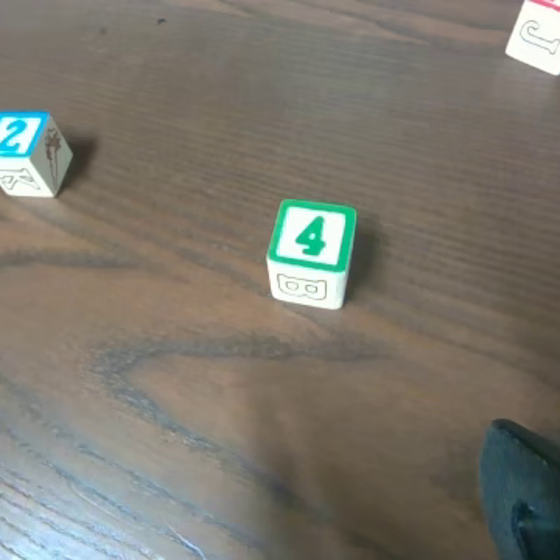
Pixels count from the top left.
Prompt: In the real world, how wide is the block at pixel (x=311, y=246)? A rough figure will do.
Response: ~30 mm.

